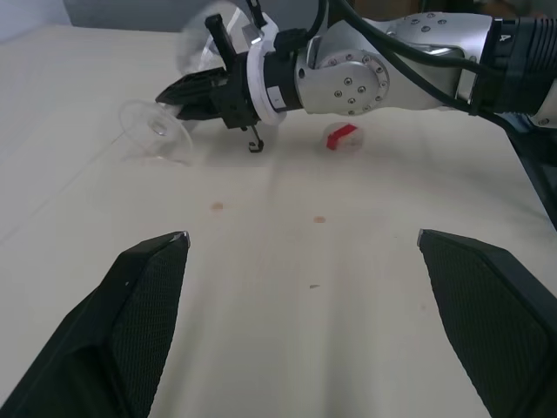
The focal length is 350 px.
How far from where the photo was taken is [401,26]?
0.228m

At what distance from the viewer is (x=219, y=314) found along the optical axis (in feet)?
0.657

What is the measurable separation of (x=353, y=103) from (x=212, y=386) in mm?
209

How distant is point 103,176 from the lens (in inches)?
11.79

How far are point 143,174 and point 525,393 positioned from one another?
0.297 metres

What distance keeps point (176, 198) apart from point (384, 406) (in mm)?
204

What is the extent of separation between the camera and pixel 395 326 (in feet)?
0.635

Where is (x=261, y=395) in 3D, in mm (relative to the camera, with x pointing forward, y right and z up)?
(168, -9, -92)

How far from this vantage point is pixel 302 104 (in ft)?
0.885

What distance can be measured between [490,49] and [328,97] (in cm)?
10.6

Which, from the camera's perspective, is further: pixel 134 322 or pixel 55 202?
pixel 55 202

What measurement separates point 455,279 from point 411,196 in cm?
20.3

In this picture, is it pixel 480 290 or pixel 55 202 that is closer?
pixel 480 290

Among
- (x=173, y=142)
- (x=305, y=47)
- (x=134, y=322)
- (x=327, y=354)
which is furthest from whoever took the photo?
(x=173, y=142)

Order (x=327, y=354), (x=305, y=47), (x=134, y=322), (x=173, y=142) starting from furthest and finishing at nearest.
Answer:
(x=173, y=142) > (x=305, y=47) > (x=327, y=354) > (x=134, y=322)

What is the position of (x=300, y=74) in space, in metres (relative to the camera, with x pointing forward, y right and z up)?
(0.250, 0.016, 0.099)

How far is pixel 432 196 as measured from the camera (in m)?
0.275

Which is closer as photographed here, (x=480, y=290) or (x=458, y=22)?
(x=480, y=290)

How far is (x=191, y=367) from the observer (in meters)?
0.178

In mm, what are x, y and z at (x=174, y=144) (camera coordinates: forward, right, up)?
(333, -101, 64)

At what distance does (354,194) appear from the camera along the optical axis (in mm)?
277

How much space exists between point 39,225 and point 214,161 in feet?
0.477

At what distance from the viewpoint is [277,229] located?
0.822 feet
